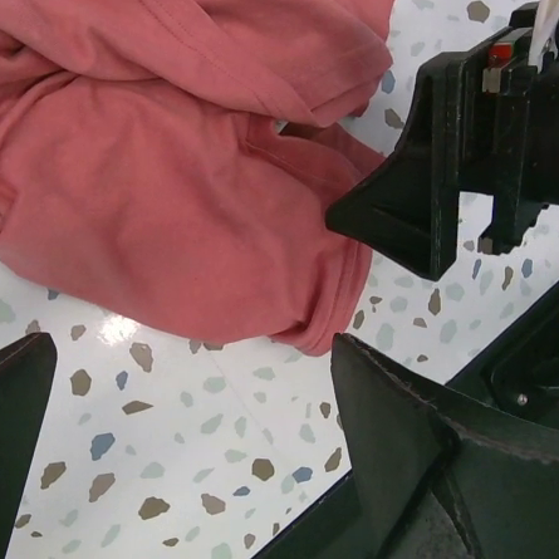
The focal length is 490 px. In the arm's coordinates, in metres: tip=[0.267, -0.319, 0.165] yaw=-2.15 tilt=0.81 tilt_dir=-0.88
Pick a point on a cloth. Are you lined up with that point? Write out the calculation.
Cloth: at (82, 106)
Spot straight below the gripper: (130, 288)
Offset right in the image ≈ -0.024 m
Offset up in the image ≈ 0.094 m
Image right, in the arm's axes = (cos(yaw), sin(yaw)) = (cos(-2.15), sin(-2.15)) = (-0.547, -0.837)
Image up, in the arm's axes = (-sin(yaw), cos(yaw)) = (0.837, -0.547)
Move = offset right · image right + offset up · image up = -0.024 · (-0.547, -0.837) + 0.094 · (0.837, -0.547) = (0.092, -0.031) m
Target = tip + move = (0.267, -0.319) + (0.092, -0.031) = (0.359, -0.350) m
Distance to move = √(0.092² + (-0.031)²) = 0.097 m
Lined up (within 0.02 m)? 0.097 ≥ 0.02, so no
